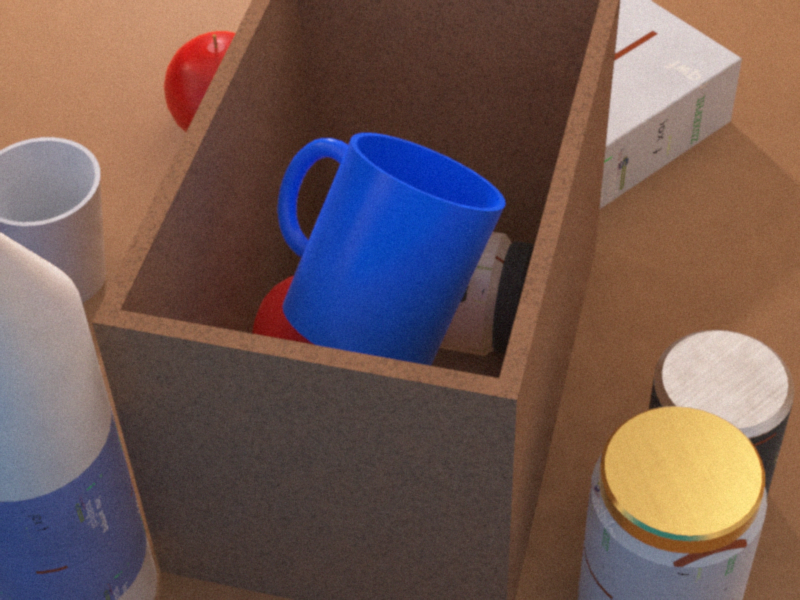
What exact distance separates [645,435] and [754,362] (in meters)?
0.095

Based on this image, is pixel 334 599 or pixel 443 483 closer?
pixel 443 483

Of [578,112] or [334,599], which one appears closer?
[578,112]

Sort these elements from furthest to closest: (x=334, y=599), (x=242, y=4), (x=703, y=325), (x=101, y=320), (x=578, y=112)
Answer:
(x=242, y=4)
(x=703, y=325)
(x=334, y=599)
(x=578, y=112)
(x=101, y=320)

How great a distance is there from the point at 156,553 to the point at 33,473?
6.49 inches

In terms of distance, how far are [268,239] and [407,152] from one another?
166mm

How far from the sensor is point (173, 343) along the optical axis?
0.714m

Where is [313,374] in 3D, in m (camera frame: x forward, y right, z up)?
(0.704, -0.039, -0.034)

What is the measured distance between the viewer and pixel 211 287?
854 mm

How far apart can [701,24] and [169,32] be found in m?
0.409

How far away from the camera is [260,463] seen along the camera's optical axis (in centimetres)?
77.2

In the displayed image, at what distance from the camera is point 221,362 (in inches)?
28.16

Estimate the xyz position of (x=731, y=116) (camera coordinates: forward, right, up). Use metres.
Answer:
(1.112, 0.238, 0.132)

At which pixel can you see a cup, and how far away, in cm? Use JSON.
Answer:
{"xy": [49, 193], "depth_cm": 101.6}

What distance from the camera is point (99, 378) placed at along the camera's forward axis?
0.736 m

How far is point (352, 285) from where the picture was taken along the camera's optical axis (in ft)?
2.491

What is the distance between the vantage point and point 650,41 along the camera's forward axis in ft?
3.559

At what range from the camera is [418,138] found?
0.985 metres
